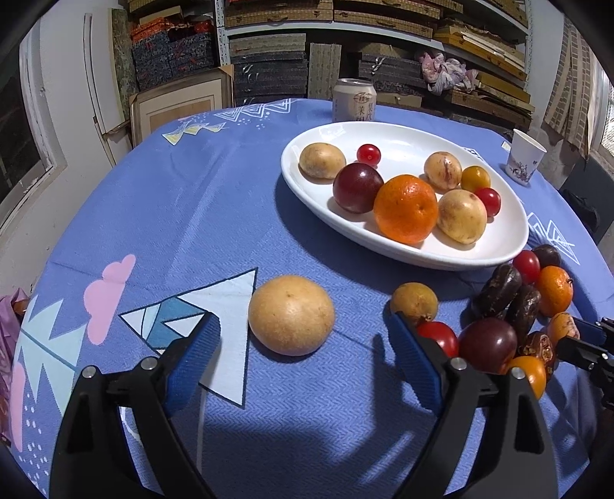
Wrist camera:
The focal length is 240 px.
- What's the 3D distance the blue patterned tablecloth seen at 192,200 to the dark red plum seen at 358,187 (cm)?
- 16.3 cm
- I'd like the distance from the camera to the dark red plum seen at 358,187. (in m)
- 0.160 m
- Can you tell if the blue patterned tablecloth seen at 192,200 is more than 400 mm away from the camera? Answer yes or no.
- no
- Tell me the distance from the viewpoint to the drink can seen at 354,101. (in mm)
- 271 mm
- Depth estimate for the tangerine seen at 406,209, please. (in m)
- 0.134 m
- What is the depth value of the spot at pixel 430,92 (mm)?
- 930 mm
